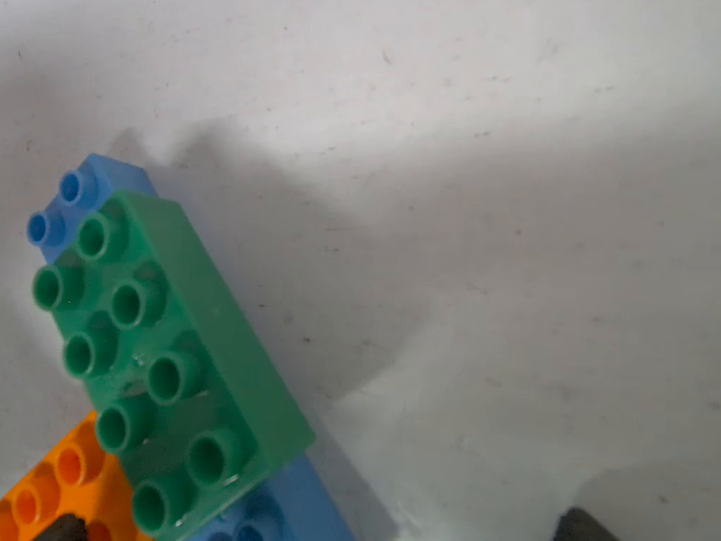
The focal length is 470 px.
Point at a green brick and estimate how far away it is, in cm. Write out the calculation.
Pixel: (203, 427)
Edges: (78, 230), (237, 499)
Size in pixels = sqrt((237 - 78)^2 + (499 - 230)^2) = 312 px
Actual size ≈ 6.1 cm
Depth = focal length * actual size / size in pixels = 470 * 6.1 / 312 = 9.2 cm
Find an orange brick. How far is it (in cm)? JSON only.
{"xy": [77, 483], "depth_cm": 9.8}
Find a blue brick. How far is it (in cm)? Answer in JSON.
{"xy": [43, 225], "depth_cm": 13.1}
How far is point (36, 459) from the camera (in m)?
0.17
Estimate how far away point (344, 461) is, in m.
0.12
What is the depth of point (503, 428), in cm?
10.4
